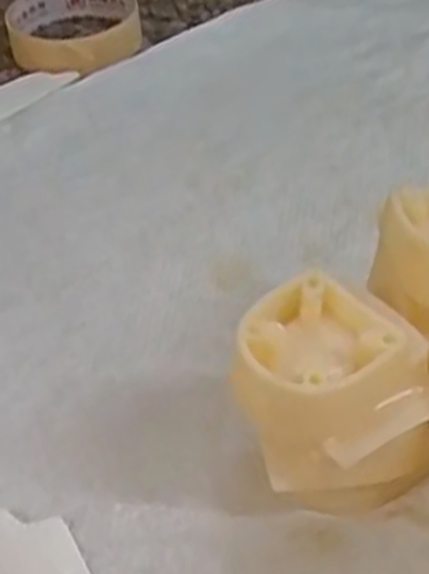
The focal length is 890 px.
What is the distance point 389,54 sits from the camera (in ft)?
1.860

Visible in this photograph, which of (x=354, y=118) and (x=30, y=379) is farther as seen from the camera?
(x=354, y=118)

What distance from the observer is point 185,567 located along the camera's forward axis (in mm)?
309

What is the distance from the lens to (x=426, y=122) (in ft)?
1.641

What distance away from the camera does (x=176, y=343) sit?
39.2cm

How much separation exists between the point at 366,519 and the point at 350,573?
0.075ft

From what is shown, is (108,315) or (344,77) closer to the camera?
(108,315)

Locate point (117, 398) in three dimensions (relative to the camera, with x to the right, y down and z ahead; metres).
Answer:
(-0.041, 0.047, 0.371)

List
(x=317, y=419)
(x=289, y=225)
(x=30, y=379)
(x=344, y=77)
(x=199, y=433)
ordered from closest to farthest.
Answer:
(x=317, y=419) → (x=199, y=433) → (x=30, y=379) → (x=289, y=225) → (x=344, y=77)

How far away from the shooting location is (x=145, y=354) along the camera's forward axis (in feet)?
1.283

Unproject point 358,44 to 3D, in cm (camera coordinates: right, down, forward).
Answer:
(9.2, -15.3, 57.8)

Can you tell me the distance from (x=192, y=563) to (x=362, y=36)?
389mm

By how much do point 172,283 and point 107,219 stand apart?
6.2cm

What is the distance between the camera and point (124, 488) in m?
0.333

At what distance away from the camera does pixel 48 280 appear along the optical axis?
0.428m

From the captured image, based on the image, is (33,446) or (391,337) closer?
(391,337)

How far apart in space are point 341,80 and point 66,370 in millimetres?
270

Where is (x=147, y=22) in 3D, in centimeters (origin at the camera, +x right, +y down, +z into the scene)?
(-4.7, -18.3, 63.6)

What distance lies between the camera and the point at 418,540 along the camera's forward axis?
0.313 m

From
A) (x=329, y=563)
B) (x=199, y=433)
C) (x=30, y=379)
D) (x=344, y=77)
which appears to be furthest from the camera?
(x=344, y=77)

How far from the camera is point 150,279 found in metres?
0.430

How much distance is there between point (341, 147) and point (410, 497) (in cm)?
22.8

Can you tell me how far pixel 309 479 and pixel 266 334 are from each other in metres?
0.055
